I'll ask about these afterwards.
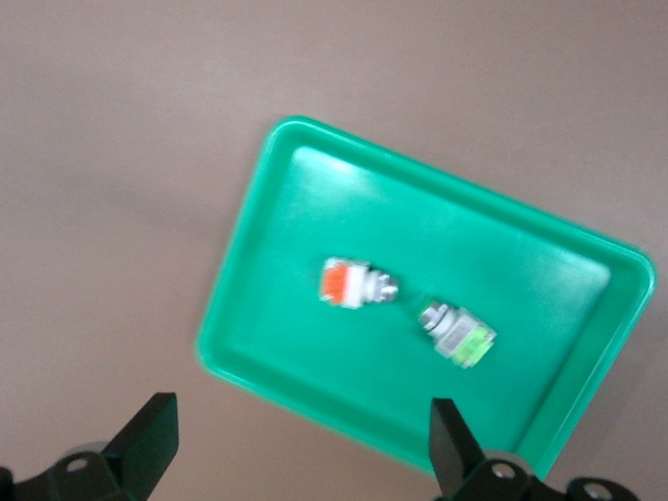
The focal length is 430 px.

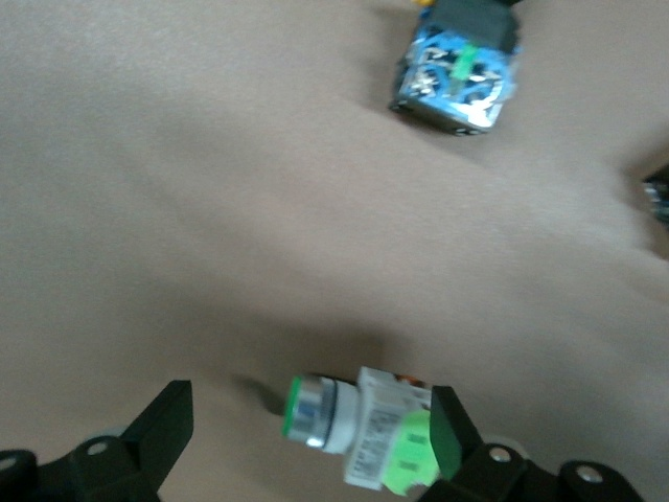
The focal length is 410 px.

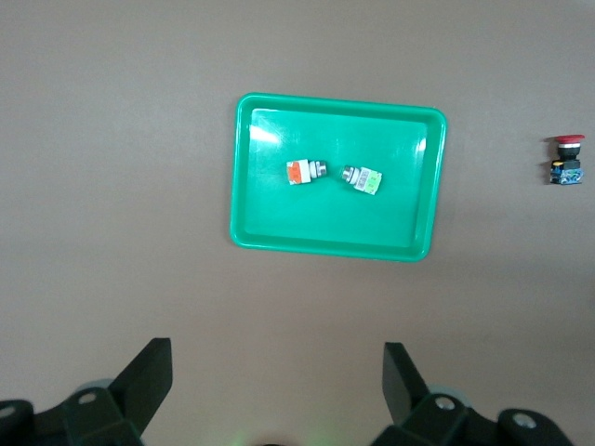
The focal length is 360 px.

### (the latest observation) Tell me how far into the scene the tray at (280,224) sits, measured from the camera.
About 0.630 m

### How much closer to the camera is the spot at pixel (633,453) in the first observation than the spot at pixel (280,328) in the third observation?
0.276 m

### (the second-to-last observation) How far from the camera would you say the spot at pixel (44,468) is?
About 0.102 m

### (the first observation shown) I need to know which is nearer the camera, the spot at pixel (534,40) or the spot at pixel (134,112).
The spot at pixel (534,40)

